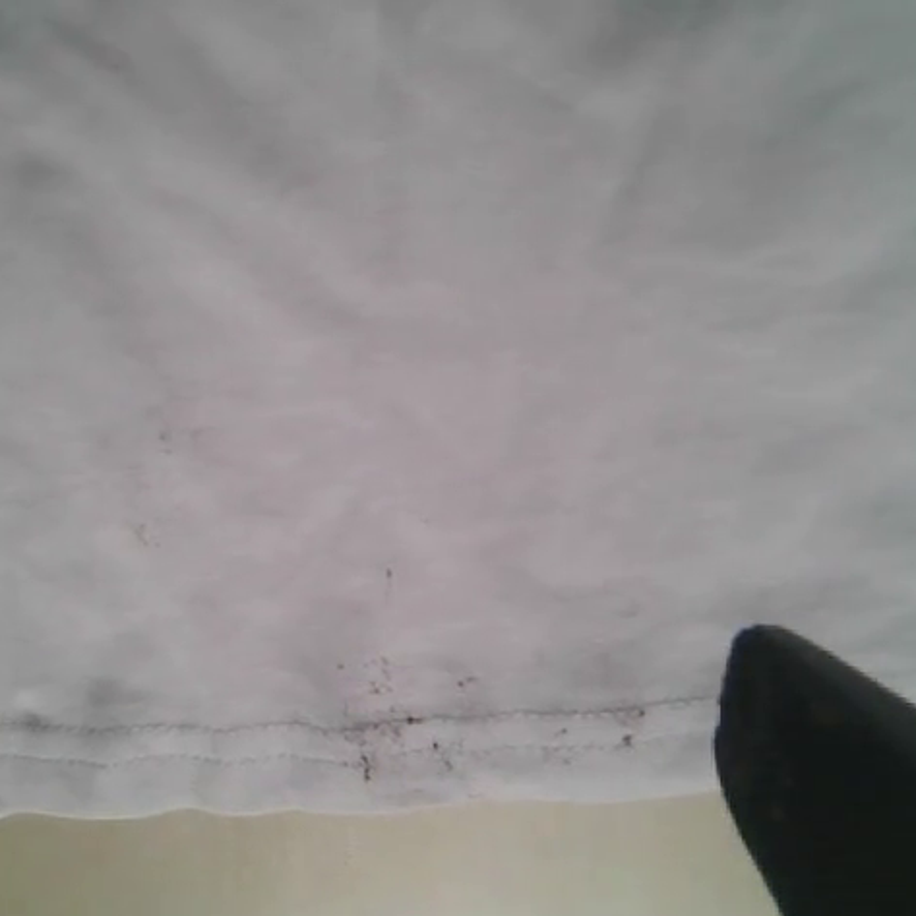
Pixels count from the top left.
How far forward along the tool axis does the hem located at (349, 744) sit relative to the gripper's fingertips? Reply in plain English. 5.1 centimetres along the approach axis.
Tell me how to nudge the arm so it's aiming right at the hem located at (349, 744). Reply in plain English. 0.2 centimetres right and 5.0 centimetres down should do it.
